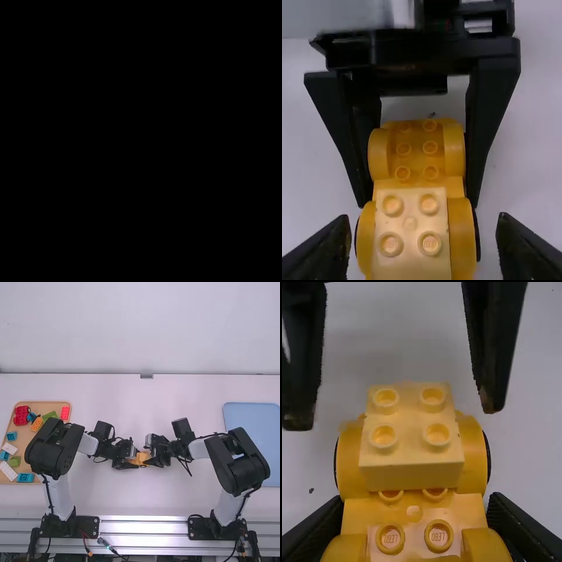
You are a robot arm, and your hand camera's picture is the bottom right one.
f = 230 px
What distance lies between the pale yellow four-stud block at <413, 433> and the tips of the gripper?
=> 37 millimetres.
